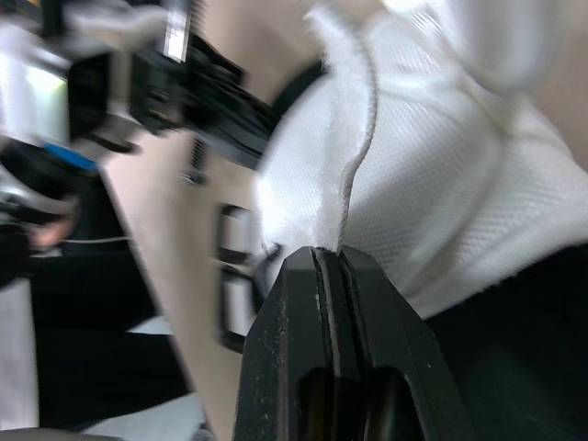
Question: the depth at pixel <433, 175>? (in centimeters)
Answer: Pixel <433, 175> appears at a camera distance of 9.3 cm.

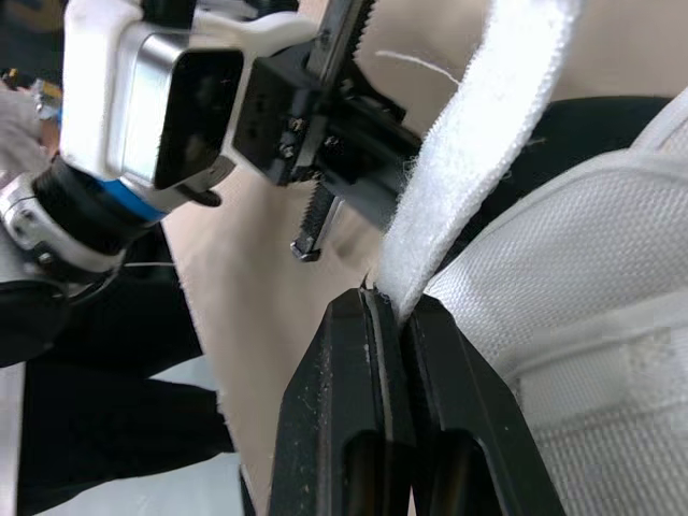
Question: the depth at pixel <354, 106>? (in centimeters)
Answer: Pixel <354, 106> appears at a camera distance of 14.2 cm.

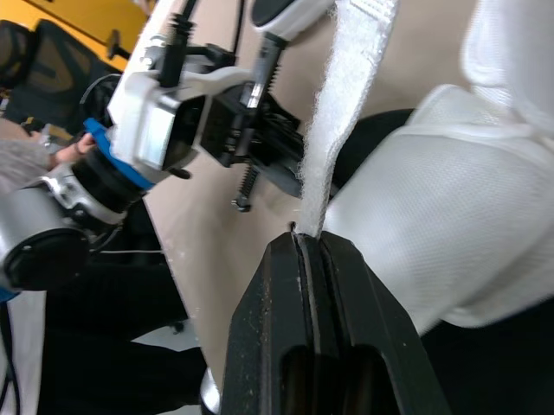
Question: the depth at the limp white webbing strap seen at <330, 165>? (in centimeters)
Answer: The limp white webbing strap seen at <330, 165> appears at a camera distance of 8.5 cm.

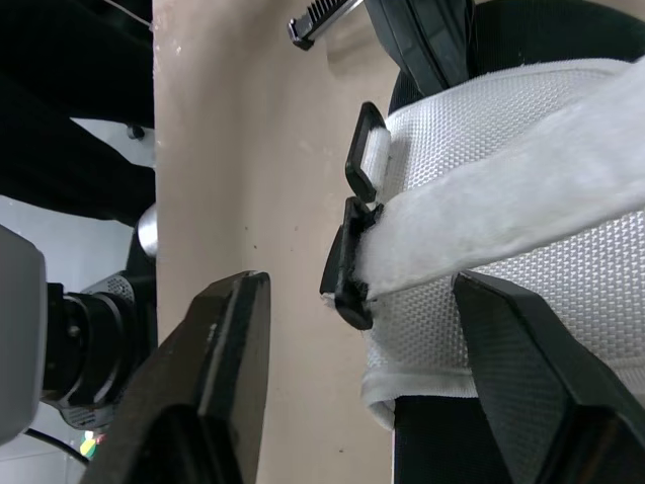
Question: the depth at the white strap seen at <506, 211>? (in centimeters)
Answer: The white strap seen at <506, 211> appears at a camera distance of 7.5 cm.

